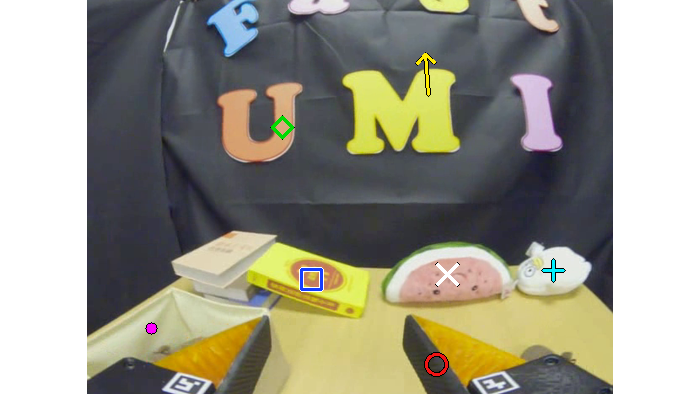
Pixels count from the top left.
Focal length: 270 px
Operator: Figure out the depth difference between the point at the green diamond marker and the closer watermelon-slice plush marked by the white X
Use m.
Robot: approximately 0.339 m
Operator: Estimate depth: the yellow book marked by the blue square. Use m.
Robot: approximately 0.567 m
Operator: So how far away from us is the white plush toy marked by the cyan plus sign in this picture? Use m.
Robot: approximately 0.476 m
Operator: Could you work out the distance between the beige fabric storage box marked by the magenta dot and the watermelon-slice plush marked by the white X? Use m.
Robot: approximately 0.588 m
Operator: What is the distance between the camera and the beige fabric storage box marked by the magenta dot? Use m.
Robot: approximately 0.293 m
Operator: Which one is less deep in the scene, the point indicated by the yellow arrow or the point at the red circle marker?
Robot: the point at the red circle marker
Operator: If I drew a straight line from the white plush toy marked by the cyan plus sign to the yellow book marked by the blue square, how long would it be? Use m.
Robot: approximately 0.568 m
